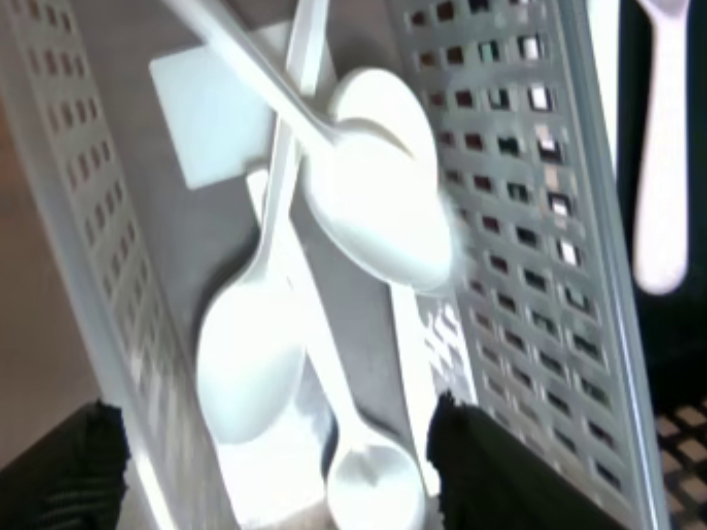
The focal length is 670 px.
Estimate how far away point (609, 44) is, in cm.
23.6
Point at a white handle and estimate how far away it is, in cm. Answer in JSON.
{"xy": [664, 172], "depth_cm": 24.6}
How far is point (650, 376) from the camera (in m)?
0.263
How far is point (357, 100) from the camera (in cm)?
21.8
